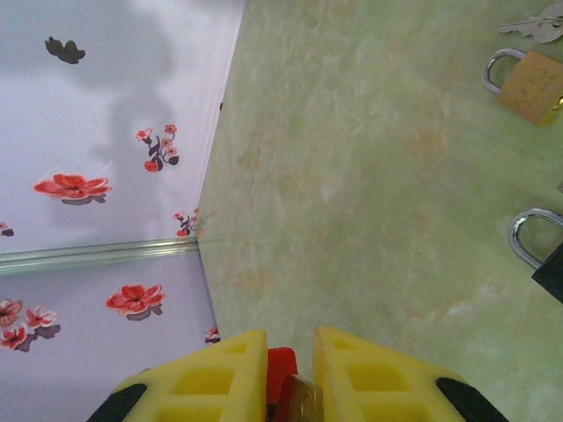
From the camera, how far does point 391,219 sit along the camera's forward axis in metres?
0.245

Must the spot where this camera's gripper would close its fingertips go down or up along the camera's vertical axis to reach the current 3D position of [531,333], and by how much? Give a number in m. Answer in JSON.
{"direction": "down", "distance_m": 0.023}

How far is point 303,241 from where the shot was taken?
0.359 metres

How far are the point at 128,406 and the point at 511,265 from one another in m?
0.182

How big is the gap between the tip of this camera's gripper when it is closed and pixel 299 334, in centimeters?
30.2

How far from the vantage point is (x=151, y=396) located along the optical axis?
6.1 cm

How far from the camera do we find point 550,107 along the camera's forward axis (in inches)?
5.73

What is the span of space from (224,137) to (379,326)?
408 mm

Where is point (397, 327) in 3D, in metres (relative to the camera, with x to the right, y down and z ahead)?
(0.082, 0.084, 0.246)

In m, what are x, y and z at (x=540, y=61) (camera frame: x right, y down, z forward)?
(0.111, -0.065, 0.147)

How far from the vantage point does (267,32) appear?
40.1cm

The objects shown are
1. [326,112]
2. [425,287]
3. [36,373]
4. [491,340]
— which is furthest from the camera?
[36,373]

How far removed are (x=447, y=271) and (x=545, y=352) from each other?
60 mm

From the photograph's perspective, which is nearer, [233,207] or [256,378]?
[256,378]

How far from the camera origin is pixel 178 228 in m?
0.814

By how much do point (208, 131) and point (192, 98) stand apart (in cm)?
7.5

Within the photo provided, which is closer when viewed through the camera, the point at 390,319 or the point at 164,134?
the point at 390,319

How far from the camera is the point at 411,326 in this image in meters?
0.234

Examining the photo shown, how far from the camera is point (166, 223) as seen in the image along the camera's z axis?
2.575 feet

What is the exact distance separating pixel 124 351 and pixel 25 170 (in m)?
0.385

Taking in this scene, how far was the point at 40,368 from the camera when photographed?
62.0 cm

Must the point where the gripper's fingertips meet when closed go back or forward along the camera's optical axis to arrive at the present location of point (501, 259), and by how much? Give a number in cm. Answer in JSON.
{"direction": "forward", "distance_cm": 8.3}

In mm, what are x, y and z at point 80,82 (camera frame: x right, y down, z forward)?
(-282, -180, 471)

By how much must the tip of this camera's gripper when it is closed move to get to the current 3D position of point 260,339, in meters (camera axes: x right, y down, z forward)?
(-0.007, -0.005, -0.009)

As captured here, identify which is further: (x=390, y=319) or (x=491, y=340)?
(x=390, y=319)

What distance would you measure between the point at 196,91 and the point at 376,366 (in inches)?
21.30

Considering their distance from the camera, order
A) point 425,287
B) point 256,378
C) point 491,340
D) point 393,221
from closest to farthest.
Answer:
1. point 256,378
2. point 491,340
3. point 425,287
4. point 393,221
